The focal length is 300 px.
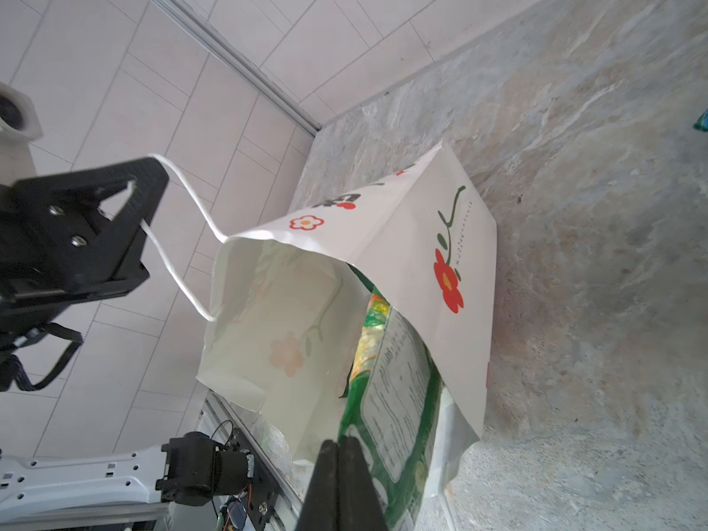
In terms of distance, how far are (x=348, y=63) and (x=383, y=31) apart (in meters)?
0.111

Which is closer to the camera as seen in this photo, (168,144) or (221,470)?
(221,470)

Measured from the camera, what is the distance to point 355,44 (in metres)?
0.621

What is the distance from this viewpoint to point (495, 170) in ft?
1.286

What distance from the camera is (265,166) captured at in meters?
0.840

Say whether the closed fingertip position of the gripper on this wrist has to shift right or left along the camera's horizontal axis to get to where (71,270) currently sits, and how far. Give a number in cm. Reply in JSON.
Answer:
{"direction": "left", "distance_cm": 18.2}

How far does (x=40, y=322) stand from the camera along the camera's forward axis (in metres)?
0.207

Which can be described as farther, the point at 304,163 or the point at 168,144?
the point at 304,163

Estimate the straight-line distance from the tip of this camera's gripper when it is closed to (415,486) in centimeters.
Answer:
5.6

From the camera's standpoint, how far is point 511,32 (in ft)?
1.520

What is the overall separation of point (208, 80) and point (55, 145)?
1.134 ft

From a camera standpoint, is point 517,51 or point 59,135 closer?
point 517,51

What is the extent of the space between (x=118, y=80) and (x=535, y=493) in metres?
0.931

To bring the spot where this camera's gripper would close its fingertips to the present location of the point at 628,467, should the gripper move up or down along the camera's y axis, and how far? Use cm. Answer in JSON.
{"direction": "down", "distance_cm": 8.0}

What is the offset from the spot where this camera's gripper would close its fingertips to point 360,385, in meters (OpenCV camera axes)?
(0.008, -0.015, 0.017)

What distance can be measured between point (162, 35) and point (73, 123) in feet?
0.863

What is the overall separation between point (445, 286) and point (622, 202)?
213 millimetres

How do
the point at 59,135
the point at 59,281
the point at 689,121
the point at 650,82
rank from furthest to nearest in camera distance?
the point at 59,135
the point at 650,82
the point at 689,121
the point at 59,281

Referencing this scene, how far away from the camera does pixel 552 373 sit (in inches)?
10.56

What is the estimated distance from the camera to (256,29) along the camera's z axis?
67.3cm

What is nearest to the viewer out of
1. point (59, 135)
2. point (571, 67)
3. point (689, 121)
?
point (689, 121)

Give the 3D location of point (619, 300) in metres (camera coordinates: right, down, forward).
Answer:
(0.220, 0.028, 0.257)

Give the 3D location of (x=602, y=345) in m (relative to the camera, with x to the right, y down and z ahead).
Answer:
(0.205, 0.063, 0.253)

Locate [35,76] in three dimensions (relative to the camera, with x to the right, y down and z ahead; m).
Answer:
(-0.597, -0.333, 0.553)

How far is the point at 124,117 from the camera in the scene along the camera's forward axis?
2.098ft

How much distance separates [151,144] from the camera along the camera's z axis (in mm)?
674

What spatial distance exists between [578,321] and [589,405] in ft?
0.214
